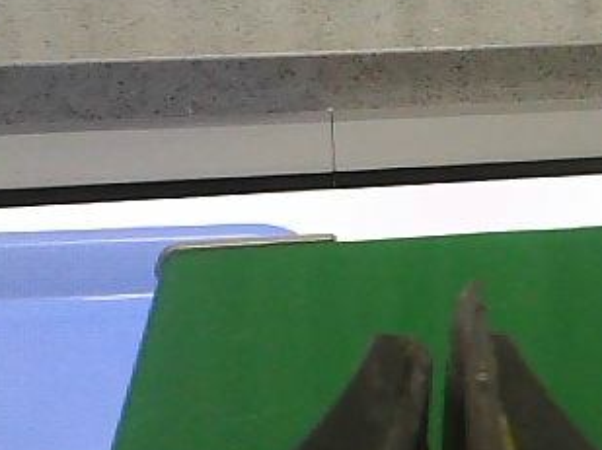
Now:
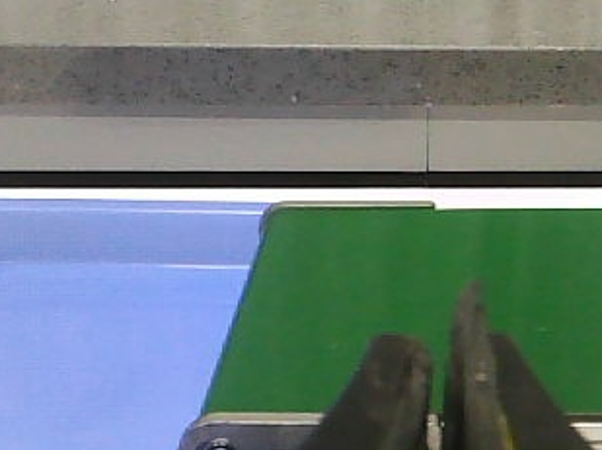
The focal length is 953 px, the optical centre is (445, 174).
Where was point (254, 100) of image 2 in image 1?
[148, 113]
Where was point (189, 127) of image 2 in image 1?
[82, 143]
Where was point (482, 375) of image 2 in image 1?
on the gripper
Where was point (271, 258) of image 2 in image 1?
[168, 308]
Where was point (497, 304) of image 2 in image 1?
hidden
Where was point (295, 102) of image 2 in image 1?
[191, 113]
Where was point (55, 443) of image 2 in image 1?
out of view
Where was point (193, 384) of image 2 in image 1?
[98, 436]
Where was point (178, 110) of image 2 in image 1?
[68, 126]
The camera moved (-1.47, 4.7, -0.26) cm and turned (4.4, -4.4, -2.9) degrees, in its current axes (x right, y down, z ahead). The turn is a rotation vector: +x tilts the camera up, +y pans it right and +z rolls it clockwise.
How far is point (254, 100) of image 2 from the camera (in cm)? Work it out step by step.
Same point in image 1: (148, 113)
Lens distortion: small
Without the rotation = (148, 113) rotated by (-4.4, 4.4, 2.9) degrees = (229, 174)
Disparity in y = 174 − 100 = 74 px
Pixels from centre = 174 − 174 = 0 px
Depth = (focal length × move down − pixels from centre × move ahead) ÷ disparity = (953 × 4.7 − 0 × (-0.26)) ÷ 74 = (4479.1 − 0) ÷ 74 = 4479.1 ÷ 74 = 60.5 cm
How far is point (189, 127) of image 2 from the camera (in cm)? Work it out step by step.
Same point in image 1: (82, 143)
Lens distortion: small
Without the rotation = (82, 143) rotated by (-4.4, 4.4, 2.9) degrees = (164, 200)
Disparity in y = 200 − 127 = 73 px
Pixels from centre = 200 − 174 = 26 px
Depth = (focal length × move down − pixels from centre × move ahead) ÷ disparity = (953 × 4.7 − 26 × (-0.26)) ÷ 73 = (4479.1 − (-6.76)) ÷ 73 = 4485.86 ÷ 73 = 61.5 cm
